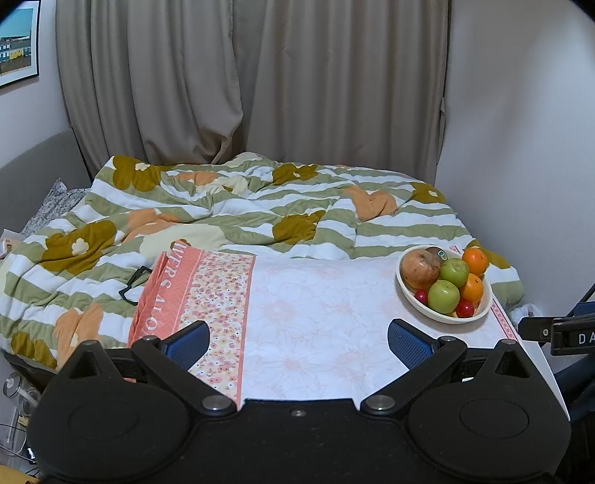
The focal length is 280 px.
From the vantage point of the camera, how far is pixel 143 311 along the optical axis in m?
0.39

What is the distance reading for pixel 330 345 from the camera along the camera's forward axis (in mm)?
389

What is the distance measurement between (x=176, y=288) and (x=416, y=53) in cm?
154.5

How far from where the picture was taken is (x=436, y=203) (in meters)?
1.12

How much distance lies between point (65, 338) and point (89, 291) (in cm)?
18.0

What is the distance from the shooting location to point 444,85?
1138 mm

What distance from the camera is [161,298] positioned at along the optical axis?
0.44 m

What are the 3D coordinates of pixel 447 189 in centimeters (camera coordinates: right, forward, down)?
(81.0, 132.5, -38.3)

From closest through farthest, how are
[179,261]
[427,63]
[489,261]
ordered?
1. [179,261]
2. [489,261]
3. [427,63]

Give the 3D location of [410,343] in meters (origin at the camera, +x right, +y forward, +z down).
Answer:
(0.052, 0.116, 0.038)

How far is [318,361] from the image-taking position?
368 millimetres

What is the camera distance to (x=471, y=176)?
109.0 cm

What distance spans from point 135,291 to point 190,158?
90.6 centimetres

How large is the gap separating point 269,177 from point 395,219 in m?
0.59

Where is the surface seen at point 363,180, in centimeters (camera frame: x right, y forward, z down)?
(31.0, 126.5, -37.6)

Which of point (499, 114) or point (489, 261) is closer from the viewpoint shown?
point (489, 261)

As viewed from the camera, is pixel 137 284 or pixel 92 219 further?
pixel 92 219

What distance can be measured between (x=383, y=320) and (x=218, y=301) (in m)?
0.27

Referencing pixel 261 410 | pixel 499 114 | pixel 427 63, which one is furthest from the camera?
pixel 427 63

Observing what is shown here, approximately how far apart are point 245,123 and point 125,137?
0.70m

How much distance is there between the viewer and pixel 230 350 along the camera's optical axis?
14.83 inches

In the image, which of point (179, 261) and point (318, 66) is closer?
point (179, 261)

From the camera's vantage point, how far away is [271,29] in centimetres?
99.1
